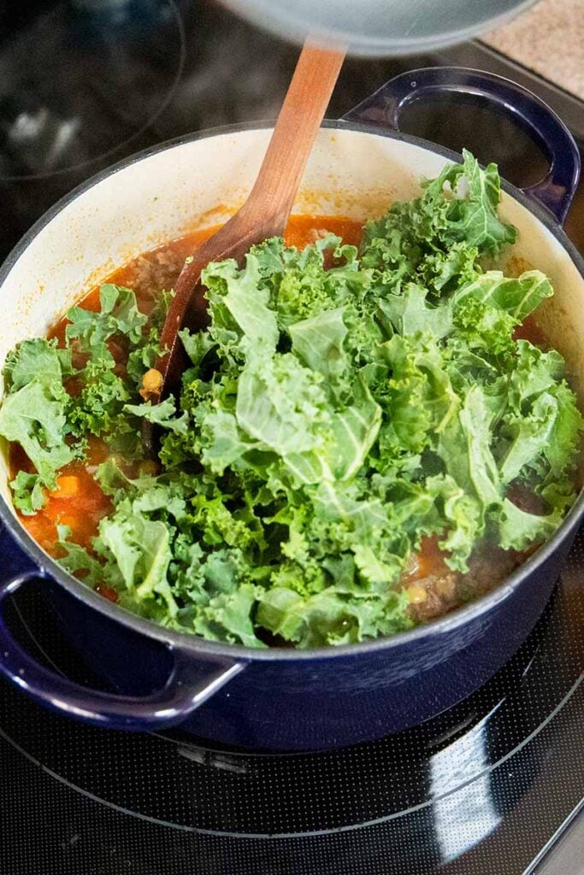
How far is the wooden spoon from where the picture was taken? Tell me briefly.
The wooden spoon sits about 63.3cm away.
